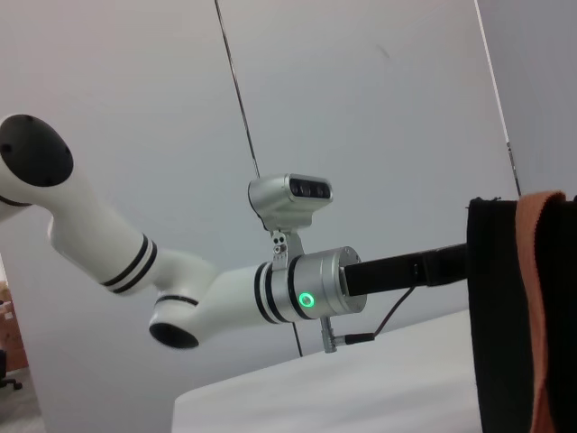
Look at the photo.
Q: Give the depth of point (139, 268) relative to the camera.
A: 51.2 centimetres
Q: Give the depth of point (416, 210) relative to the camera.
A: 86.6 centimetres
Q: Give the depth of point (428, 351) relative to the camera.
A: 70.3 centimetres
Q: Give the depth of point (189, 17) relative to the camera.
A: 81.8 centimetres
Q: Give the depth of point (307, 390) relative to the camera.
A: 65.7 centimetres
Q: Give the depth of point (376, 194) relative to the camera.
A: 85.6 centimetres
